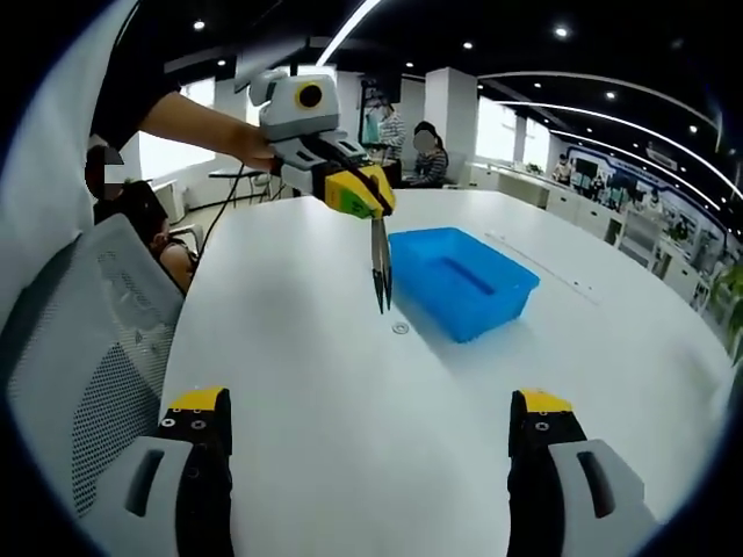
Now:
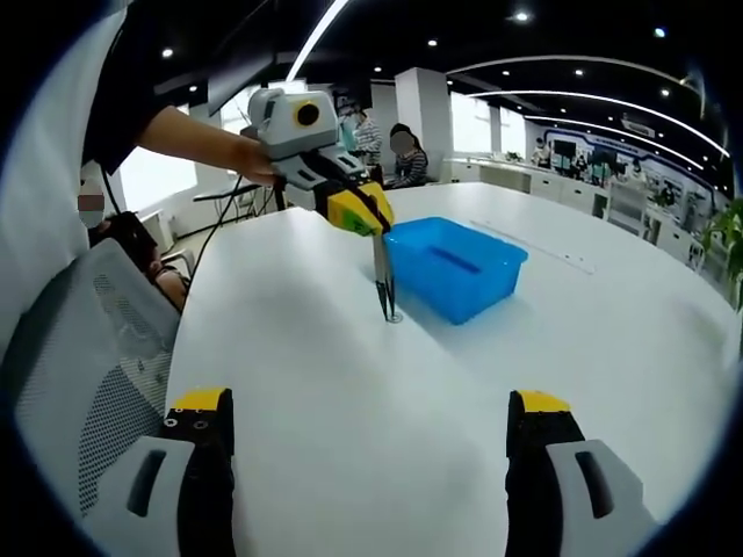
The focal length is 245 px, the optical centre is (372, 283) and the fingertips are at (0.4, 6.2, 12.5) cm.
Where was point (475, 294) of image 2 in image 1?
[482, 314]
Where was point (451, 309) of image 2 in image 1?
[455, 326]
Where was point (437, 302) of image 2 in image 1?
[441, 316]
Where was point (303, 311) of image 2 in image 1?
[305, 307]
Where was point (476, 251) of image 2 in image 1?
[489, 269]
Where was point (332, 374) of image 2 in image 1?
[329, 378]
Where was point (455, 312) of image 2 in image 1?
[459, 330]
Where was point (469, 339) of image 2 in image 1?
[471, 359]
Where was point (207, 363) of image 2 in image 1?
[208, 354]
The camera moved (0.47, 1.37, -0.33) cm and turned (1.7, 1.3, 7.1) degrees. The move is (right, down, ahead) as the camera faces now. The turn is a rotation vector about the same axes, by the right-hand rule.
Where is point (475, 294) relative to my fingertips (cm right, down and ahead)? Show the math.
Same point in image 1: (482, 314)
Lens distortion: too large to triangulate
Estimated depth ≈ 21.1 cm
Right of the camera ≈ 9.4 cm
Down from the camera ≈ 1.0 cm
From the fingertips = (right, down, depth) − fingertips = (9.4, 1.0, 21.1) − (0.4, 6.2, 12.5) = (9.0, -5.2, 8.6) cm
Would the fingertips close on that exact spot? no
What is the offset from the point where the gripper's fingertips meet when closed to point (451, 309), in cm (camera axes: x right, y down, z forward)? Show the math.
Same point in image 1: (455, 326)
Lens distortion: too large to triangulate
Estimated depth ≈ 22.5 cm
Right of the camera ≈ 7.4 cm
Down from the camera ≈ 2.5 cm
From the fingertips = (right, down, depth) − fingertips = (7.4, 2.5, 22.5) − (0.4, 6.2, 12.5) = (7.0, -3.7, 10.0) cm
Would the fingertips close on that exact spot? no
